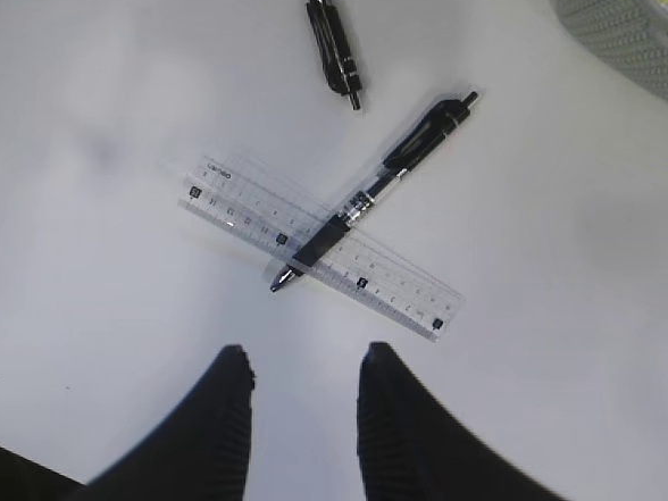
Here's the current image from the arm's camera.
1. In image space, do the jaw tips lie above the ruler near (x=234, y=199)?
no
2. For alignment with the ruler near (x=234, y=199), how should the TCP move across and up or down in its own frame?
0.032 m to the left / 0.028 m down
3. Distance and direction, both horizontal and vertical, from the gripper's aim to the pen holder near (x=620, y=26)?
0.132 m to the right / 0.059 m up
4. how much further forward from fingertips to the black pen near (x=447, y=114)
~0.182 m
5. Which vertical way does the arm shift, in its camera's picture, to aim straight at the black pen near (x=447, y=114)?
up
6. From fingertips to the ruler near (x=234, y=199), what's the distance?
~0.185 m
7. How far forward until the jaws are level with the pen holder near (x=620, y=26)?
~0.139 m
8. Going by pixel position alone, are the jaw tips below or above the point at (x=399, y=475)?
above
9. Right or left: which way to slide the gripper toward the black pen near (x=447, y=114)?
right
